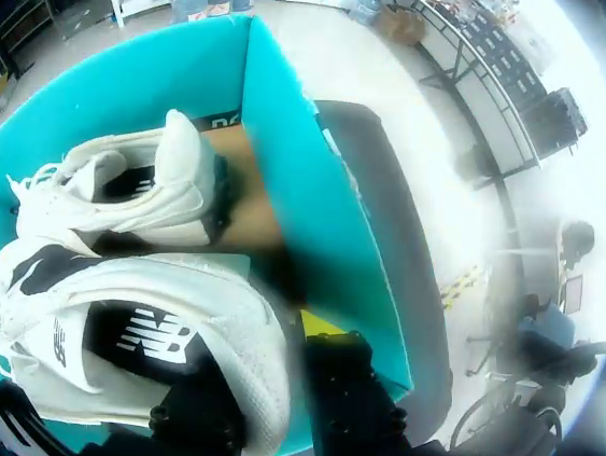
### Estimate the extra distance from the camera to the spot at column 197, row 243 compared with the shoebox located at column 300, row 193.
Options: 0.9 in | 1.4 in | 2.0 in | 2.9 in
1.4 in

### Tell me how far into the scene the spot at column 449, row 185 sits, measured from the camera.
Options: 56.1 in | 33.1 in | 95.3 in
56.1 in

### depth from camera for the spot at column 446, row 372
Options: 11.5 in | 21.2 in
11.5 in

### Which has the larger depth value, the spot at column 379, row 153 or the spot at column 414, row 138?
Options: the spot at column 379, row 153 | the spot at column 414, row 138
the spot at column 414, row 138

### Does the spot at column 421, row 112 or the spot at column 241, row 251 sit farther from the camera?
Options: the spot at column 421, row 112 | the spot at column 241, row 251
the spot at column 421, row 112

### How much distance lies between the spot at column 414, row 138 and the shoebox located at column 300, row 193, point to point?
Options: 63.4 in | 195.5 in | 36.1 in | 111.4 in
63.4 in

